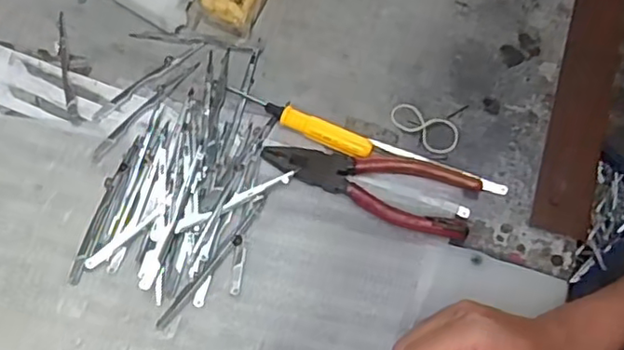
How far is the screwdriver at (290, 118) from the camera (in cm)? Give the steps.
Edge pixels: (227, 90), (371, 153)
Real size across the line of sight ≈ 11.6 cm
Size in pixels = √((371 - 227)² + (153 - 90)²) = 157 px
Focal length ≈ 610 px
Depth = focal length · real size / size in pixels = 610 · 11.6 / 157 = 45.1 cm
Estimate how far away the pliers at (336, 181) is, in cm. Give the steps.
Edge pixels: (267, 146), (465, 240)
Real size across the line of sight ≈ 15.3 cm
Size in pixels = √((465 - 267)² + (240 - 146)²) = 219 px
Depth = focal length · real size / size in pixels = 610 · 15.3 / 219 = 42.6 cm
